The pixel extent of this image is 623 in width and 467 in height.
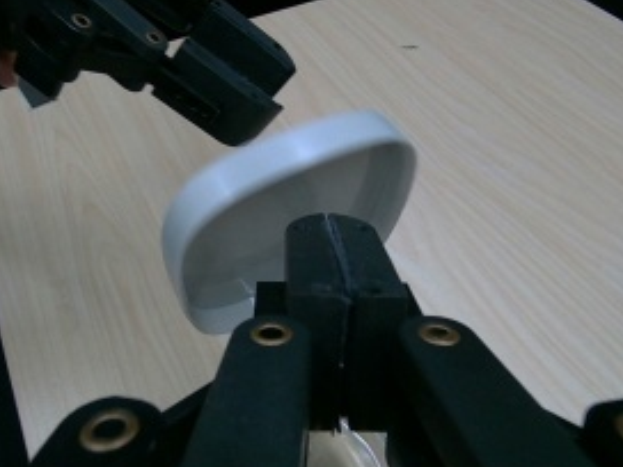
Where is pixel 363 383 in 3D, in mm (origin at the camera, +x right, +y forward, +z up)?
(8, 80, -24)

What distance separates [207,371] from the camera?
265 mm

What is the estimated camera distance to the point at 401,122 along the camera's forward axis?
1.292 feet

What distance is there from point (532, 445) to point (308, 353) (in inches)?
1.12

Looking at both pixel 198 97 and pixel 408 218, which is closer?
pixel 198 97

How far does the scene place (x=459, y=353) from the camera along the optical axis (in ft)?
0.23

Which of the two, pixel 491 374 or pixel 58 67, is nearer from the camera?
pixel 491 374

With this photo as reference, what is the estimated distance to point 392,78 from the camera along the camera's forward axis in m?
0.43

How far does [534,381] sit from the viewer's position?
275mm

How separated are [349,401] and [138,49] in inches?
4.63

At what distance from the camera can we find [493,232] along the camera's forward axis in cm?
33.4

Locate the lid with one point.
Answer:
[285,214]

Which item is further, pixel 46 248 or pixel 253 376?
pixel 46 248

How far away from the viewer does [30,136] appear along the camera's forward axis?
0.36m

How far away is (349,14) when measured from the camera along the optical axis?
1.587 feet

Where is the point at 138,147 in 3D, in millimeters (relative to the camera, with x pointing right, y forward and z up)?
(-128, 361, 64)

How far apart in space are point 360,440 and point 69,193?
0.24 m

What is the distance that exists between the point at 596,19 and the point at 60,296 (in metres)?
0.54
